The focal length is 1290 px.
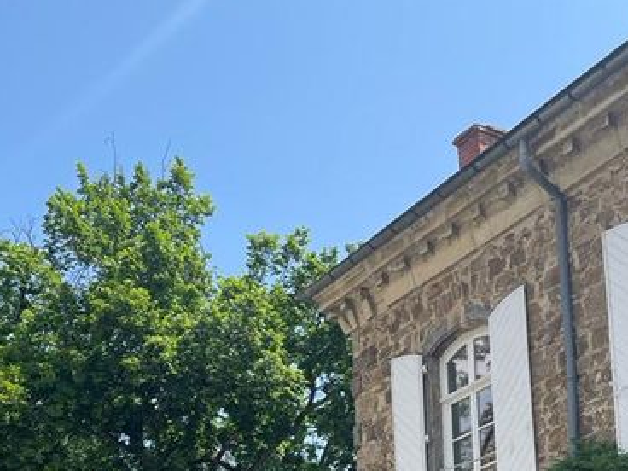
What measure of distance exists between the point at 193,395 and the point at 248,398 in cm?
89

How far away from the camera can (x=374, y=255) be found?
48.4ft

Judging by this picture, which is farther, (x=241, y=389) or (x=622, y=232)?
(x=241, y=389)

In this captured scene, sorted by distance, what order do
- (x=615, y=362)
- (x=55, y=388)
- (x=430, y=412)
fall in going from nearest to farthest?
(x=615, y=362)
(x=430, y=412)
(x=55, y=388)

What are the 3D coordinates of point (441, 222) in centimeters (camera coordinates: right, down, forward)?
(132, -13, 1356)

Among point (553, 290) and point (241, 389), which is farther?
point (241, 389)

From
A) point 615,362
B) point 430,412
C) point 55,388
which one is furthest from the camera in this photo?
point 55,388

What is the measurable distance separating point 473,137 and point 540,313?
3.95 m

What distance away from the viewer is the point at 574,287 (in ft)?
38.9

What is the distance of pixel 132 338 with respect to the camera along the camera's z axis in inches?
816

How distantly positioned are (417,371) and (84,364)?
790 centimetres

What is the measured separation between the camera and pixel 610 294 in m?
11.2

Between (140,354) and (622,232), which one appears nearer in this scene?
(622,232)

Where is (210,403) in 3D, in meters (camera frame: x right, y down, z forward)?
(-1.67, 2.72, 20.81)

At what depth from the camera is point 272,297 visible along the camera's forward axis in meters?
23.5

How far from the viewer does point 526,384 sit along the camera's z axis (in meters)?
12.1

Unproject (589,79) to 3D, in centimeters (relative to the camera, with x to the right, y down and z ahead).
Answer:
(237, -134, 1136)

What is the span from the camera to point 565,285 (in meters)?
11.9

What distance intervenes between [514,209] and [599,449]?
2.83 m

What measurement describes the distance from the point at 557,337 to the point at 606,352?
2.43 feet

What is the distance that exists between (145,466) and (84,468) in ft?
3.72

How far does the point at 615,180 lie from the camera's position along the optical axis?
11566mm

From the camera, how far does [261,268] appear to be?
81.2ft
